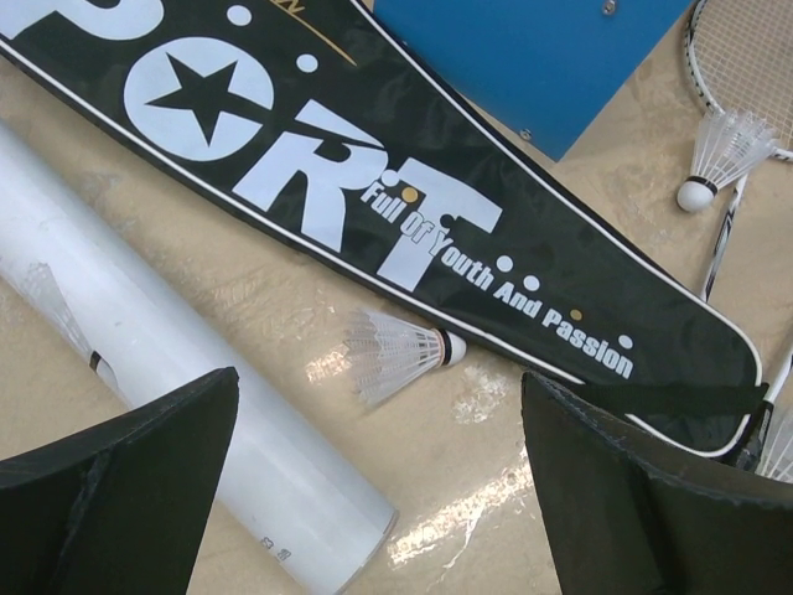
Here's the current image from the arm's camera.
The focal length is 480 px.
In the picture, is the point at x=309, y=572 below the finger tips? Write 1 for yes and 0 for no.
1.
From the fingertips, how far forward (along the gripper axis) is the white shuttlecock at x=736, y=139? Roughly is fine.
Along the gripper's pointing direction, the white shuttlecock at x=736, y=139 lies ahead of the fingertips by 27 cm.
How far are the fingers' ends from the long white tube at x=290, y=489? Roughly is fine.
The long white tube at x=290, y=489 is located 14 cm from the end effector's fingertips.
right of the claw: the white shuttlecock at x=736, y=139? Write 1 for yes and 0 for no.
1
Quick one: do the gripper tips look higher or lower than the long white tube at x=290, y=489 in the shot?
In the shot, the gripper tips appear higher than the long white tube at x=290, y=489.
